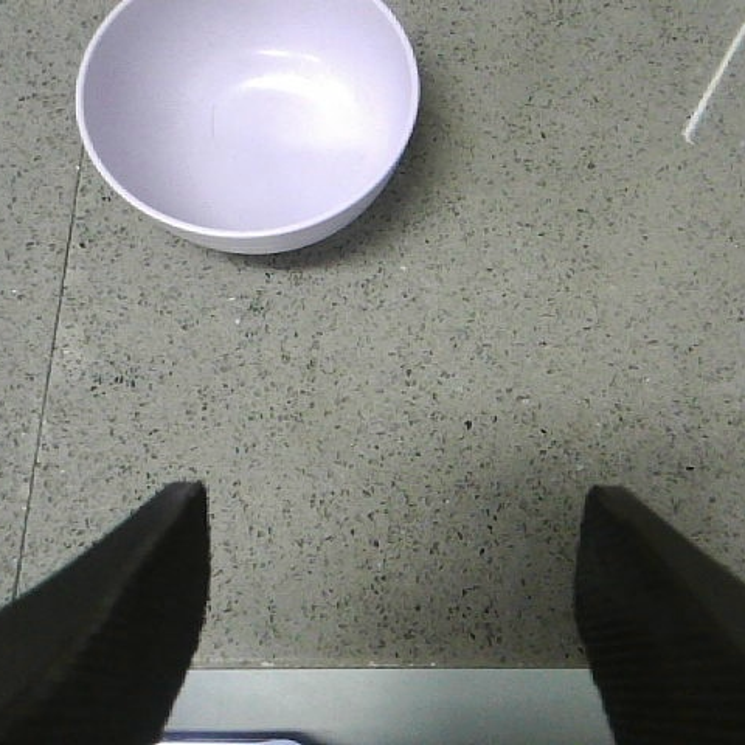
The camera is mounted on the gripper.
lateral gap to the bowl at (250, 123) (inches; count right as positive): -2.5
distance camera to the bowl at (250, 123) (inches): 13.8
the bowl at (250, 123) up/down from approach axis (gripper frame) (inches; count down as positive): -1.6
